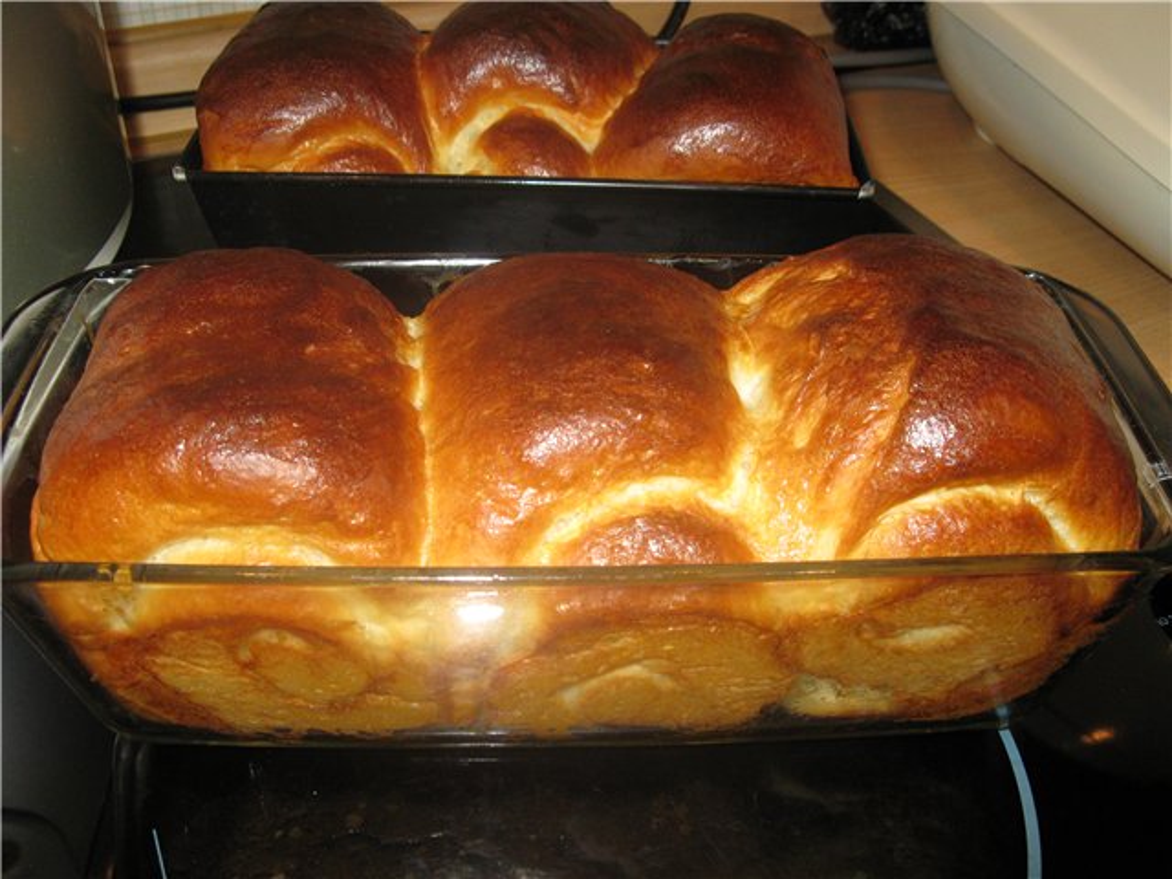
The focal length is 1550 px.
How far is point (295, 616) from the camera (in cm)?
37.7
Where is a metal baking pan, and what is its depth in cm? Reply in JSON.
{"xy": [519, 211], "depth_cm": 52.4}
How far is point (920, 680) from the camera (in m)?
0.406
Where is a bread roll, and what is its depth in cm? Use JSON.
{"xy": [583, 482], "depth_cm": 39.5}
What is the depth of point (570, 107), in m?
0.560
